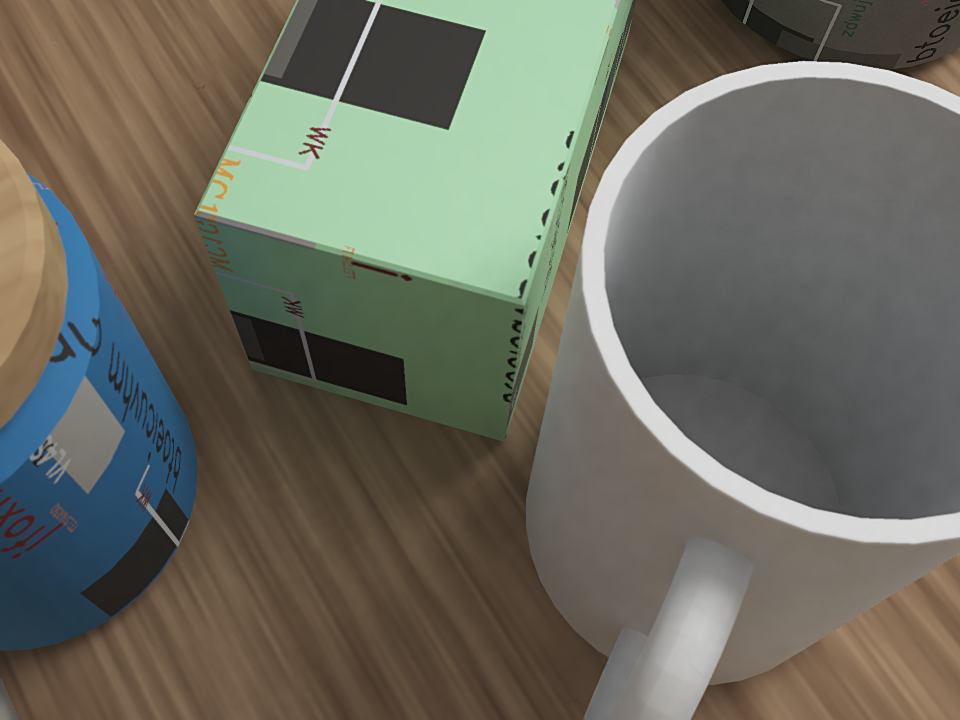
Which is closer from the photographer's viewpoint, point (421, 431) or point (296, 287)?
point (296, 287)

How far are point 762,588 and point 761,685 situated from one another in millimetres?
88

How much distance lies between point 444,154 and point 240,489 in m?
0.096

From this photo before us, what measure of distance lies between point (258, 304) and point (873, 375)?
128mm

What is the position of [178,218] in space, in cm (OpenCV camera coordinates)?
(-7.8, -3.7, 28.7)

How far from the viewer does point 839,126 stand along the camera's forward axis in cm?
17.8

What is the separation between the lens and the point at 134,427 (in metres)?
0.202

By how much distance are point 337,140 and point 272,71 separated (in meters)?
0.021

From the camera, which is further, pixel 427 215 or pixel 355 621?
pixel 355 621

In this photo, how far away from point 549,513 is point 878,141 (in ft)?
0.298

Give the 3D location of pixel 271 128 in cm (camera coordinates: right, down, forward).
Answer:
(-4.0, -4.5, 21.4)

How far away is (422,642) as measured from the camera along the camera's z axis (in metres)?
0.244

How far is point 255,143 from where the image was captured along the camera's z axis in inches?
8.35

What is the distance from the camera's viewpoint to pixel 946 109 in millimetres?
167

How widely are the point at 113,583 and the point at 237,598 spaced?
0.101 feet

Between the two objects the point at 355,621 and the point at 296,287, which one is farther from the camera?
the point at 355,621

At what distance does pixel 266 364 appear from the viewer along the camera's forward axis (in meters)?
0.263

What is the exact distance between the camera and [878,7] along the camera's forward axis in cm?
28.6

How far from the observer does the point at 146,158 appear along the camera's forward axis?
0.967 ft

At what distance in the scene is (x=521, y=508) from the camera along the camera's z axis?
0.844 ft

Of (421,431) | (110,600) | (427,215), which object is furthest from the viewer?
(421,431)

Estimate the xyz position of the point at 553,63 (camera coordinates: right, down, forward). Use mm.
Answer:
(15, -60, 222)

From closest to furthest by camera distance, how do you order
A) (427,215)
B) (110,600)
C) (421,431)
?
1. (427,215)
2. (110,600)
3. (421,431)
